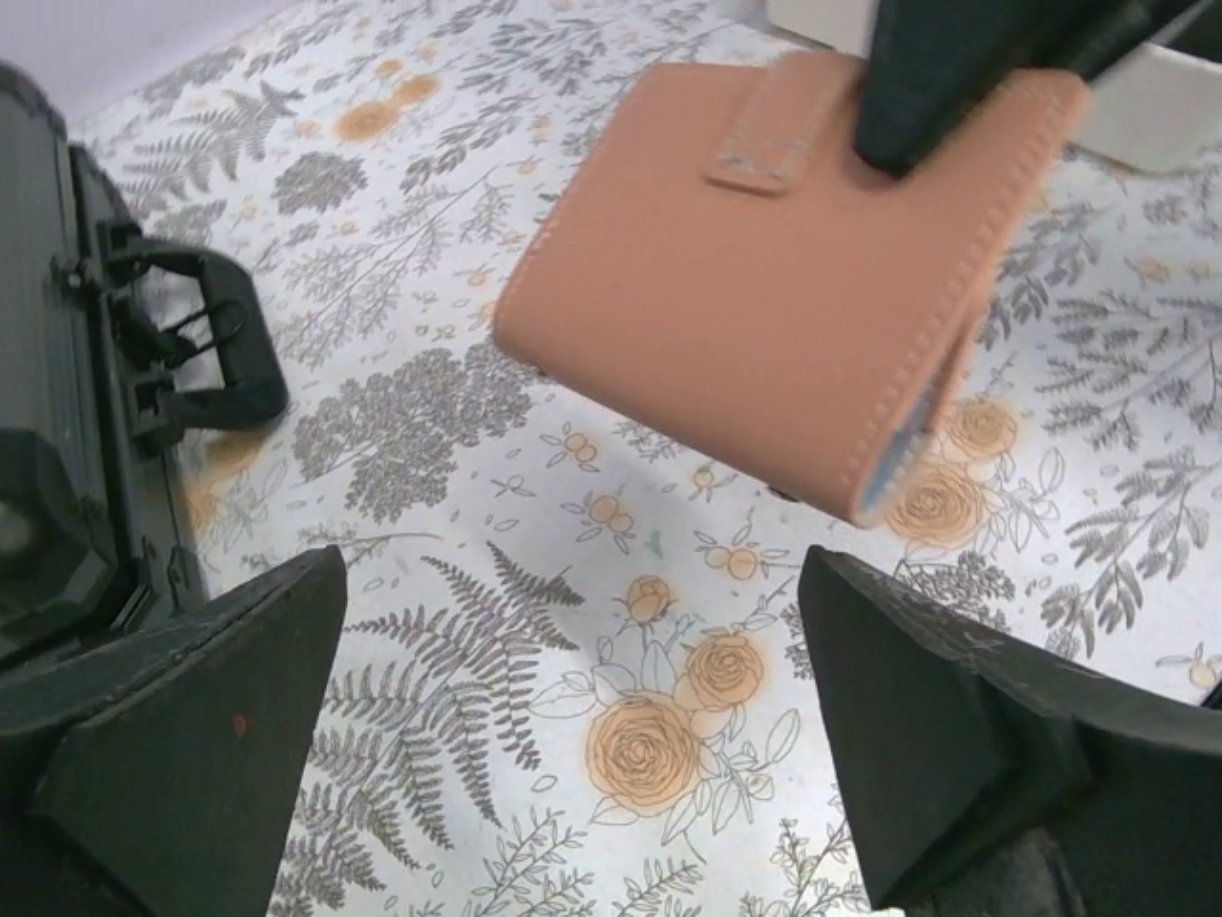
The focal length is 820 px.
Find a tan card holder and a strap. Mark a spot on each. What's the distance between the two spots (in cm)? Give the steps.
Tan card holder: pixel (745, 295), depth ≈ 14.2 cm
Strap: pixel (762, 157), depth ≈ 14.9 cm
Difference in the image plane ≈ 2.7 cm
Depth difference = 14.9 - 14.2 = 0.7 cm
Straight-line distance = sqrt(difference in the image plane^2 + depth difference^2) = sqrt(2.7^2 + 0.7^2) = 2.8 cm
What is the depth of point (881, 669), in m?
0.112
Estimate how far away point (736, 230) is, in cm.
14.8
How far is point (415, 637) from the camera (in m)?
0.321
